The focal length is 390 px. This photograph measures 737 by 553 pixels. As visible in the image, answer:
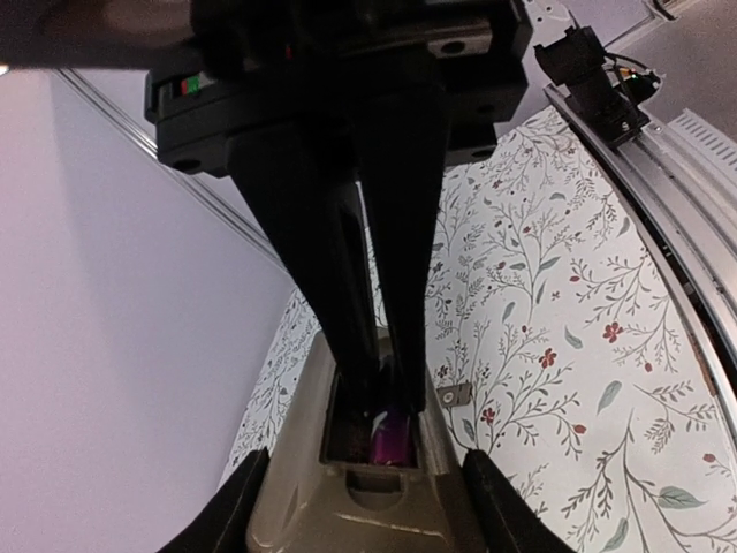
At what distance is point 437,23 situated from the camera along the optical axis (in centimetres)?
7.7

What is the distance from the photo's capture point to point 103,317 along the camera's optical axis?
1.947 feet

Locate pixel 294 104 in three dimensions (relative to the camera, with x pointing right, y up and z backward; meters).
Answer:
(-0.016, 0.037, -0.080)

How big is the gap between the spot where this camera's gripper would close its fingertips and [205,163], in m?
0.09

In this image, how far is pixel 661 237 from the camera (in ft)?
0.96

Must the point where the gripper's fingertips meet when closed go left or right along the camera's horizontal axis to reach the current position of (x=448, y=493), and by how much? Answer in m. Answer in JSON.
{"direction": "right", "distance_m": 0.018}

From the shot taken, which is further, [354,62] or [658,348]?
[658,348]

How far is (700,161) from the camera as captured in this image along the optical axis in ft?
0.94

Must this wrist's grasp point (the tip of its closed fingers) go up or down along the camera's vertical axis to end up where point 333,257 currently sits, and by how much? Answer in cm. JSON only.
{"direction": "up", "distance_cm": 5.5}

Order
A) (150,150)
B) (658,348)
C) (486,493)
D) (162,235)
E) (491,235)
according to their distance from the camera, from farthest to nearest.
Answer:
(150,150) → (162,235) → (491,235) → (658,348) → (486,493)

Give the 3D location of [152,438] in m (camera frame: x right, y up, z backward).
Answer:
(-0.361, -0.284, -0.561)

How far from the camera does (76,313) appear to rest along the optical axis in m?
0.56

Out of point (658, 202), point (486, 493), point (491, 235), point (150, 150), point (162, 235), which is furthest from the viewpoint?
point (150, 150)

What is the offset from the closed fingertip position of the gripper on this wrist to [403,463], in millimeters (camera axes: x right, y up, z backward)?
(9, 6, 8)

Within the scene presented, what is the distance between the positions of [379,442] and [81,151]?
3.010 ft

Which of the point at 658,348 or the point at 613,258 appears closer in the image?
the point at 658,348

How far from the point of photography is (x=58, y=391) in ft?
1.56

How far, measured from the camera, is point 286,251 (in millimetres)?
89

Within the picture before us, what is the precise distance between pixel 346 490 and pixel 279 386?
636 mm

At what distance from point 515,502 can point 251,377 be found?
0.78 m

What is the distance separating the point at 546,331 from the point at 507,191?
0.856 ft

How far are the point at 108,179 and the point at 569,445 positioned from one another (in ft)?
2.99

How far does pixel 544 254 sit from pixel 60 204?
82.7 cm

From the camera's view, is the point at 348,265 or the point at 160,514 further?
the point at 160,514

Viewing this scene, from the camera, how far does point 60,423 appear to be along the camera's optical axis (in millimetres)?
455

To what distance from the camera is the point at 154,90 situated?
0.09 metres

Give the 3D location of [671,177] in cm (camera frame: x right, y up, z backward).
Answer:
(31.3, 9.5, -30.9)
